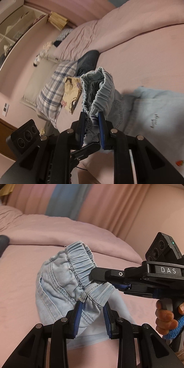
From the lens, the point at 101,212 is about 106.4cm away.
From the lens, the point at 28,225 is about 46.3cm away.
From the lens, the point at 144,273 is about 8.1cm away.
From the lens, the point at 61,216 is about 95.0cm away.
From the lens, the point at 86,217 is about 107.1cm away.
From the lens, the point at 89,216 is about 107.3cm away.
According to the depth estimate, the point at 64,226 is 63.9cm from the camera.
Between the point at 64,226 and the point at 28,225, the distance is 30.8cm.
